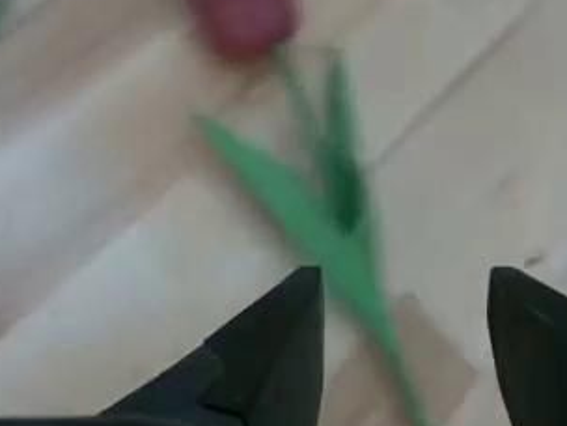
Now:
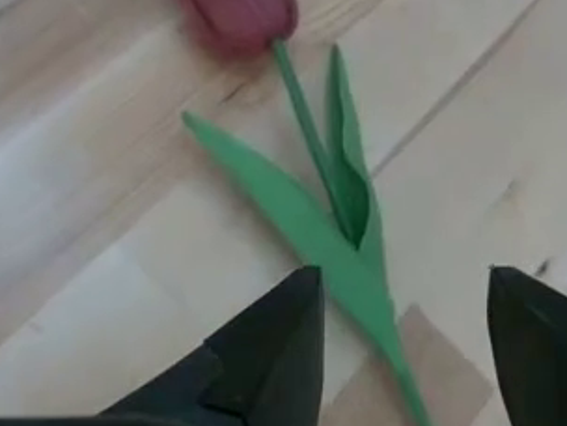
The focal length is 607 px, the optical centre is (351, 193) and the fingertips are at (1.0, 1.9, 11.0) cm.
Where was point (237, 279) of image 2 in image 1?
[237, 267]
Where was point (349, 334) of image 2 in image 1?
[342, 319]
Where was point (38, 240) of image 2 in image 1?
[55, 228]
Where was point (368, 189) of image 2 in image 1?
[363, 182]
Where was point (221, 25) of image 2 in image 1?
[227, 31]
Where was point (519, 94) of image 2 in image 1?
[513, 94]
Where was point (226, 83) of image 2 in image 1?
[232, 83]
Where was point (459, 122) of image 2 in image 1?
[454, 120]
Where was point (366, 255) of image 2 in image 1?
[358, 241]
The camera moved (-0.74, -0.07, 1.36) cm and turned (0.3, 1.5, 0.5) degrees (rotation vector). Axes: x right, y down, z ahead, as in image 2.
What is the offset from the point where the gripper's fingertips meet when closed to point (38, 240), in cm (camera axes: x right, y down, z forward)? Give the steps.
Match in image 1: (55, 228)
Lens distortion: small
Without the rotation = (55, 228) rotated by (-0.3, -1.5, -0.5) degrees = (35, 234)
Shift in y = 234 - 240 = -6 px, too small to triangulate
Estimated depth ≈ 18.1 cm
Right of the camera = (x - centre x) * depth / focal length = (38 - 351) * 18.1 / 607 = -9.3 cm
Down from the camera = (y - centre y) * depth / focal length = (240 - 193) * 18.1 / 607 = 1.4 cm
From the fingertips = (right, down, depth) - fingertips = (-9.3, 1.4, 18.1) - (1.0, 1.9, 11.0) = (-10.3, -0.5, 7.1) cm
If I closed now, would that point be between the fingertips? no
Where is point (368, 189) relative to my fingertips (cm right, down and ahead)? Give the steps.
Match in image 1: (363, 182)
Lens distortion: small
Without the rotation = (363, 182) rotated by (-0.3, -1.5, -0.5) degrees = (347, 185)
Shift in x = 347 - 368 = -21 px
Pixels from centre = 347 - 351 = -4 px
Depth = (focal length * move right - pixels from centre * move ahead) / shift = (607 * (-0.74) - (-4) * 1.36) / (-21) = (-449.18 - (-5.44)) / (-21) = -443.74 / (-21) = 21.1 cm
Right of the camera = (x - centre x) * depth / focal length = (368 - 351) * 21.1 / 607 = 0.6 cm
Down from the camera = (y - centre y) * depth / focal length = (189 - 193) * 21.1 / 607 = -0.1 cm
From the fingertips = (right, down, depth) - fingertips = (0.6, -0.1, 21.1) - (1.0, 1.9, 11.0) = (-0.4, -2.0, 10.1) cm
If I closed now, would that point be between the fingertips? no
